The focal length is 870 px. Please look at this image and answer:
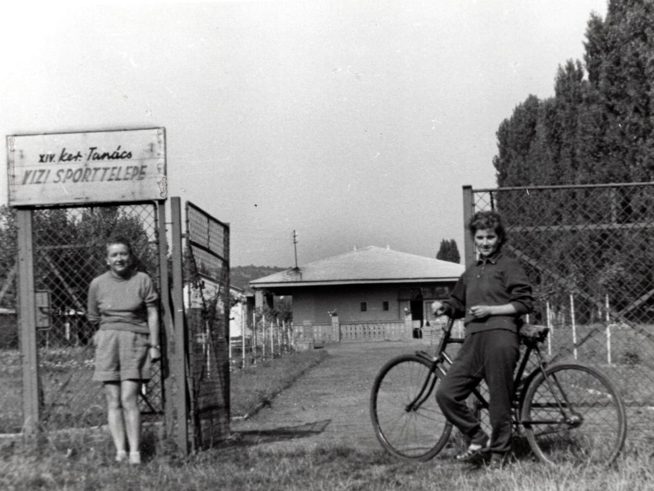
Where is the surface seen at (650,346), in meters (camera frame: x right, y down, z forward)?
(5.93, 1.86, 15.87)

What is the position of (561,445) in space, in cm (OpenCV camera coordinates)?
(159, 135, 586)

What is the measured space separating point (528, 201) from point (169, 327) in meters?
2.92

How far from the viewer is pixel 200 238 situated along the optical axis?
707 cm

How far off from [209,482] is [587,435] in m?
2.55

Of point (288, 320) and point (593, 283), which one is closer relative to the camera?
point (593, 283)

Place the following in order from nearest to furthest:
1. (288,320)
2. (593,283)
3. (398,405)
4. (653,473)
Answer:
(653,473)
(398,405)
(593,283)
(288,320)

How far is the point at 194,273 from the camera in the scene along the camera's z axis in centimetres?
677

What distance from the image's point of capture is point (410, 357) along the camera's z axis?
20.7 feet

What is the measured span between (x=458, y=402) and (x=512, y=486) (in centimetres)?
80

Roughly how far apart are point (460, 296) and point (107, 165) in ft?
9.48

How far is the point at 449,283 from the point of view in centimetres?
4532

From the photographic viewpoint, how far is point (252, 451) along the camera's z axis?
262 inches

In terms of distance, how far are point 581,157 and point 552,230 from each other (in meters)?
25.4

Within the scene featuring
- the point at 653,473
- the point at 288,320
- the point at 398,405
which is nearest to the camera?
the point at 653,473

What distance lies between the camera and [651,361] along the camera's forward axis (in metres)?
14.2

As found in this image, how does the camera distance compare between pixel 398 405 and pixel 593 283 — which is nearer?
pixel 398 405

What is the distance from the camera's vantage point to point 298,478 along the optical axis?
5.56 m

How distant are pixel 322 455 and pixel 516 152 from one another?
3680 centimetres

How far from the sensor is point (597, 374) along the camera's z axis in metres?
5.54

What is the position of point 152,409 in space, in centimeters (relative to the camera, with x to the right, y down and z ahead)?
(-140, 131, 694)

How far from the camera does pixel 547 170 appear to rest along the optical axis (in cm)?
3631
